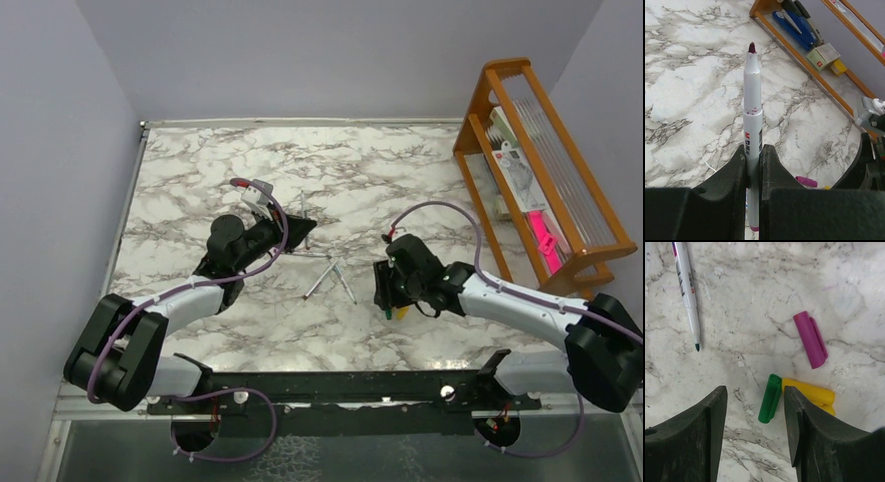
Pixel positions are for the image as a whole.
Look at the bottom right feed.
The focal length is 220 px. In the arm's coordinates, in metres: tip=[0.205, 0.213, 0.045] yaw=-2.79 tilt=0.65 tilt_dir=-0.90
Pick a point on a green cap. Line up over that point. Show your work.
Green cap: pixel (770, 398)
Where the gripper would land: (766, 375)
Error right in the image ≈ 0.005 m
Error up in the image ≈ -0.017 m
Image right, in the arm's axes = (cos(yaw), sin(yaw)) = (cos(-2.79), sin(-2.79)) = (-0.939, -0.344)
Image up, in the arm's axes = (-sin(yaw), cos(yaw)) = (0.344, -0.939)
Move = error right × image right + error up × image up = 0.005 × (-0.939, -0.344) + (-0.017) × (0.344, -0.939) = (-0.011, 0.014) m
Goal = tip + move = (0.205, 0.213) + (-0.011, 0.014) = (0.194, 0.227) m
Distance to move = √((-0.011)² + 0.014²) = 0.018 m
Lined up before moving (within 0.02 m)? 0.018 < 0.02, so yes
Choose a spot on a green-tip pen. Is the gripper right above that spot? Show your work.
Green-tip pen: pixel (686, 292)
Where the gripper would land: (766, 375)
Error right in the image ≈ -0.059 m
Error up in the image ≈ 0.066 m
Image right, in the arm's axes = (cos(yaw), sin(yaw)) = (cos(-2.79), sin(-2.79)) = (-0.939, -0.344)
Image up, in the arm's axes = (-sin(yaw), cos(yaw)) = (0.344, -0.939)
Move = error right × image right + error up × image up = -0.059 × (-0.939, -0.344) + 0.066 × (0.344, -0.939) = (0.078, -0.042) m
Goal = tip + move = (0.205, 0.213) + (0.078, -0.042) = (0.283, 0.171) m
Distance to move = √(0.078² + (-0.042)²) = 0.089 m
Lined up (within 0.02 m)? 0.089 ≥ 0.02, so no
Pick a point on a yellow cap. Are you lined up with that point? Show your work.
Yellow cap: pixel (808, 390)
Where the gripper would land: (766, 375)
Error right in the image ≈ 0.035 m
Error up in the image ≈ -0.009 m
Image right, in the arm's axes = (cos(yaw), sin(yaw)) = (cos(-2.79), sin(-2.79)) = (-0.939, -0.344)
Image up, in the arm's axes = (-sin(yaw), cos(yaw)) = (0.344, -0.939)
Move = error right × image right + error up × image up = 0.035 × (-0.939, -0.344) + (-0.009) × (0.344, -0.939) = (-0.036, -0.004) m
Goal = tip + move = (0.205, 0.213) + (-0.036, -0.004) = (0.169, 0.209) m
Distance to move = √((-0.036)² + (-0.004)²) = 0.036 m
Lined up (within 0.02 m)? 0.036 ≥ 0.02, so no
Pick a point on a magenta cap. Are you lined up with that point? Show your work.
Magenta cap: pixel (810, 338)
Where the gripper would land: (766, 375)
Error right in the image ≈ 0.035 m
Error up in the image ≈ 0.033 m
Image right, in the arm's axes = (cos(yaw), sin(yaw)) = (cos(-2.79), sin(-2.79)) = (-0.939, -0.344)
Image up, in the arm's axes = (-sin(yaw), cos(yaw)) = (0.344, -0.939)
Move = error right × image right + error up × image up = 0.035 × (-0.939, -0.344) + 0.033 × (0.344, -0.939) = (-0.022, -0.043) m
Goal = tip + move = (0.205, 0.213) + (-0.022, -0.043) = (0.183, 0.170) m
Distance to move = √((-0.022)² + (-0.043)²) = 0.048 m
Lined up (within 0.02 m)? 0.048 ≥ 0.02, so no
